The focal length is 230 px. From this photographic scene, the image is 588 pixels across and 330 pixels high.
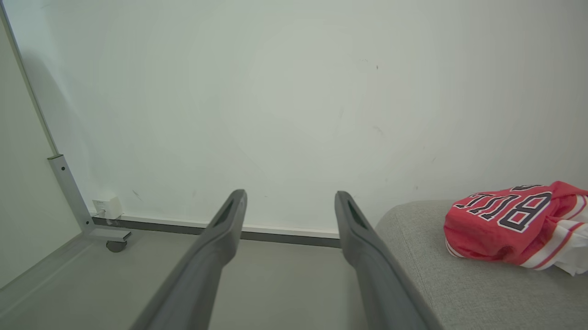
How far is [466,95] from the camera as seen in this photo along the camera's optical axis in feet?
1.77

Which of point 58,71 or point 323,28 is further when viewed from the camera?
point 58,71

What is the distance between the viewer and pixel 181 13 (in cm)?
57.9

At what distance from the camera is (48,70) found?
2.356 feet

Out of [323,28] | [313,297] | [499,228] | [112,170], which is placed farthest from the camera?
[112,170]

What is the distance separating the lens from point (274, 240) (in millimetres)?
844

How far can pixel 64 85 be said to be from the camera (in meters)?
0.73

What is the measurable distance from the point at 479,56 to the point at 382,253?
0.67 metres

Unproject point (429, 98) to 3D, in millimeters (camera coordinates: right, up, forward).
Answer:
(344, 215, 559)

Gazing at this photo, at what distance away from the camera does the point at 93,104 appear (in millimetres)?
743

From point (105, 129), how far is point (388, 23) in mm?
942

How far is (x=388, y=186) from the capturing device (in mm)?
681

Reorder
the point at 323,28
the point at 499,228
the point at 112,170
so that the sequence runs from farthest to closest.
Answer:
the point at 112,170 > the point at 323,28 > the point at 499,228

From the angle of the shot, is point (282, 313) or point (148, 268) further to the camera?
point (148, 268)

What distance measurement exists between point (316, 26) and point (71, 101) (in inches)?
34.17

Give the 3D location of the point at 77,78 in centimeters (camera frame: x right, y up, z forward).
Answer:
(-71.5, 34.9, 71.1)

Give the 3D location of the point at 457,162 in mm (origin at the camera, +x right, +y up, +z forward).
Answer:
(454, 58, 614)

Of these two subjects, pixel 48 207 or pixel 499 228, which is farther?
pixel 48 207

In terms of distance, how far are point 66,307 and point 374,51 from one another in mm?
1107

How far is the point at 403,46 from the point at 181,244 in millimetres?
953

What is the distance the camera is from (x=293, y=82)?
60.5cm

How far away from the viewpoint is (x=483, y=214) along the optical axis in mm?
261

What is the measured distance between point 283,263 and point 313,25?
69.8 centimetres
